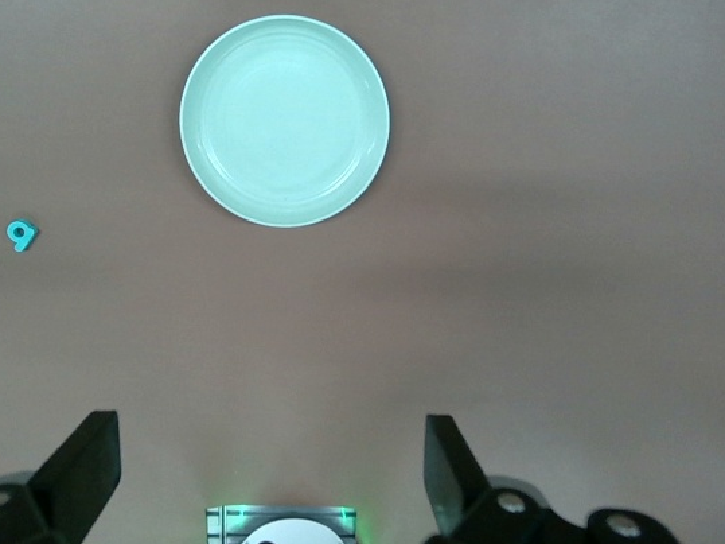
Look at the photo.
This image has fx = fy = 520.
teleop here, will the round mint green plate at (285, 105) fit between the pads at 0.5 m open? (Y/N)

Y

